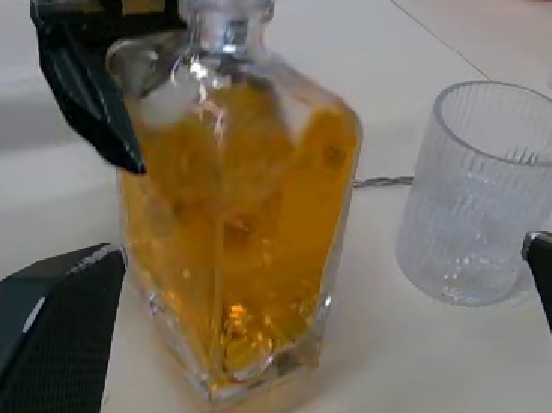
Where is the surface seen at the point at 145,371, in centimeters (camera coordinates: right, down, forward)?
(-5.9, 7.4, 26.3)

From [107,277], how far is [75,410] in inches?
0.82

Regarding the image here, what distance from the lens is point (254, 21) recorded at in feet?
0.633

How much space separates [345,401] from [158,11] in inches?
7.29

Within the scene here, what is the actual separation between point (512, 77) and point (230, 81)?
0.379m

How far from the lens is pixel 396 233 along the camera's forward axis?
0.343 m

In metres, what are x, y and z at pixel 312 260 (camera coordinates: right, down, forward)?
(0.013, 0.019, 0.214)

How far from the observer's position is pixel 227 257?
0.191 meters

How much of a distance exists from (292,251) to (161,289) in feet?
0.180

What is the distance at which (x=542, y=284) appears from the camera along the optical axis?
0.099 meters

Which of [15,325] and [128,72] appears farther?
[128,72]

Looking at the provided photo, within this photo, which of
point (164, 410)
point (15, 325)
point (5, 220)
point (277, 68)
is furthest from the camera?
point (5, 220)

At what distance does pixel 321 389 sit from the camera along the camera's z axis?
264mm

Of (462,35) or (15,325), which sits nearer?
(15,325)

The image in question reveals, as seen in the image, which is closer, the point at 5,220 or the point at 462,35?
the point at 5,220

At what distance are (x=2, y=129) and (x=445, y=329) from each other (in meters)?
0.301

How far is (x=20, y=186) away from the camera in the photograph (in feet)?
1.139

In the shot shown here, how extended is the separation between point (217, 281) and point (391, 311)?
134 millimetres

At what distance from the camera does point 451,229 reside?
0.279 meters

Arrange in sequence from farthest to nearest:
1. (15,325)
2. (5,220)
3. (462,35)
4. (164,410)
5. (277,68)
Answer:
(462,35), (5,220), (164,410), (277,68), (15,325)

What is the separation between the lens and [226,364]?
0.218m

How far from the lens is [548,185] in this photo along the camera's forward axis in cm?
25.3

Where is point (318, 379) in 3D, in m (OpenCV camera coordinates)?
(0.019, 0.079, 0.268)
